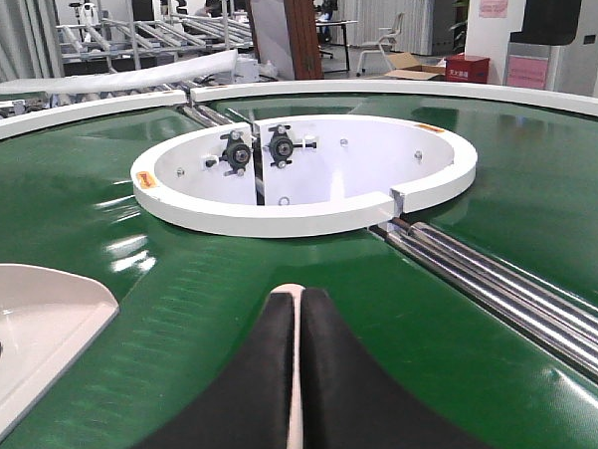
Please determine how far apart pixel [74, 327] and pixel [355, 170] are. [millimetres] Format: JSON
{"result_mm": 808}
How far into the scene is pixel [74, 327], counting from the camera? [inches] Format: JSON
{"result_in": 20.8}
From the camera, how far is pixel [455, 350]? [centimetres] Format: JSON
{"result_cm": 47.6}
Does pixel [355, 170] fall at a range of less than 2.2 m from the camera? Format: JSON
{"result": true}
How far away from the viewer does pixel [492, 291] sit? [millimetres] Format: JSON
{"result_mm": 569}
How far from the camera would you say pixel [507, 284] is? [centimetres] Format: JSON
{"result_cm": 58.2}
